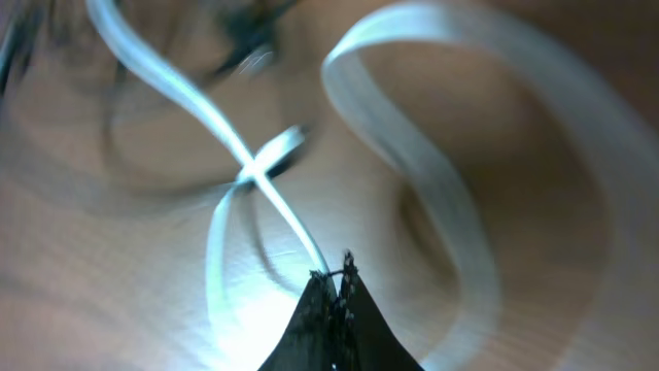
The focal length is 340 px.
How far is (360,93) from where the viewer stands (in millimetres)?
168

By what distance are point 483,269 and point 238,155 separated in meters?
0.14

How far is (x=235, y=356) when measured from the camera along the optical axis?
174mm

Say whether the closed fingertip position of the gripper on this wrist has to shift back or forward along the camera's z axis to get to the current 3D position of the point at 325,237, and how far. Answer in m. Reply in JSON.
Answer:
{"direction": "forward", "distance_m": 0.075}

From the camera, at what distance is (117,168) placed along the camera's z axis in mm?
190

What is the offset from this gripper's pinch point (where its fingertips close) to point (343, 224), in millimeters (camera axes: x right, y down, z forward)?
(9, -15, 73)

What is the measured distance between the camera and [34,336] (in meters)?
0.20

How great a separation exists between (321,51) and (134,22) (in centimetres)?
11.3

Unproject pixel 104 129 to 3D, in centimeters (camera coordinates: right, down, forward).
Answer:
(-12.9, -3.2, 19.2)

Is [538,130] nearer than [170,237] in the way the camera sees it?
Yes

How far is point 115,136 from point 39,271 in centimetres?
9.3

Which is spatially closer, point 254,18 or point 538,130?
point 538,130

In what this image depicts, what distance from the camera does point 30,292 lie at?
19.6cm

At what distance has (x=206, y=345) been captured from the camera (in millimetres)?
177

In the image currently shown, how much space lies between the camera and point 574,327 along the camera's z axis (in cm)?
14.9

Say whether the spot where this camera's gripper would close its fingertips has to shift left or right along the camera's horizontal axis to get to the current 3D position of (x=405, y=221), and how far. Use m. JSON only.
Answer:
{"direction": "right", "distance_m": 0.039}

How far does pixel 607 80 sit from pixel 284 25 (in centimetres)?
15.6

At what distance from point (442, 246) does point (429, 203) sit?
0.070 feet

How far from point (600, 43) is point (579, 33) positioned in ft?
0.03

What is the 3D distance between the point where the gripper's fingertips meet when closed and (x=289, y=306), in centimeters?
8.3

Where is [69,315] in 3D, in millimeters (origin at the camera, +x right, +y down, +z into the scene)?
(-149, 76, 191)

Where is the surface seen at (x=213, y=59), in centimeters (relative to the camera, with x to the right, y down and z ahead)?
(-6.2, -6.8, 18.2)

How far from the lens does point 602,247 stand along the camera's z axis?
14.8 cm

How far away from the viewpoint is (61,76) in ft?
0.65

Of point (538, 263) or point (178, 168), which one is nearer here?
point (538, 263)
